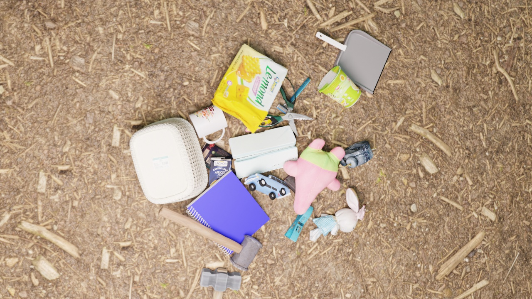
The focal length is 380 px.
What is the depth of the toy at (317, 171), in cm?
114.3
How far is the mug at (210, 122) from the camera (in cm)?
111.7
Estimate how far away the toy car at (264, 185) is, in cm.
113.6
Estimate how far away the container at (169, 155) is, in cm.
106.2
